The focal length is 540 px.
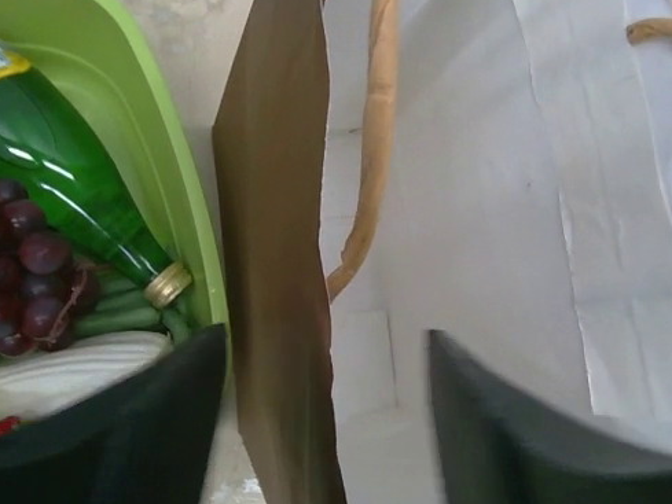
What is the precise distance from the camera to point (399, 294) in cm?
39.1

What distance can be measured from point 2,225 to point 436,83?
21.9 cm

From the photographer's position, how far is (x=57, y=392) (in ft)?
0.873

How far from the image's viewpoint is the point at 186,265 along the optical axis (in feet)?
1.087

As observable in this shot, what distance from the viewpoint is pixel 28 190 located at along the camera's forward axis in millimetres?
281

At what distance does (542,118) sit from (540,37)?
2.8cm

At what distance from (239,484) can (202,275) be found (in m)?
0.148

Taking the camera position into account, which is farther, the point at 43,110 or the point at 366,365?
the point at 366,365

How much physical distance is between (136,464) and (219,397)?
0.172 ft

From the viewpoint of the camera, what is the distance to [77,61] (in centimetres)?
34.1

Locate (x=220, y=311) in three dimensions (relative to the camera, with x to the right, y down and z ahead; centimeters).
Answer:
(-6.0, 3.1, 28.1)

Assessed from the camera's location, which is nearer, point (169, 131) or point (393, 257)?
point (169, 131)

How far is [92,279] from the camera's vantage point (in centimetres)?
29.0

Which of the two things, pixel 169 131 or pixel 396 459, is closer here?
pixel 169 131

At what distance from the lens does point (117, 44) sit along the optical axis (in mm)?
306

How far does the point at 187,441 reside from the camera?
0.352 ft

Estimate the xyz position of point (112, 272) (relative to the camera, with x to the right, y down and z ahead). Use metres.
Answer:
(-0.129, 0.012, 0.312)

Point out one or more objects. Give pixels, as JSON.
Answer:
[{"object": "brown paper bag", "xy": [279, 260]}]
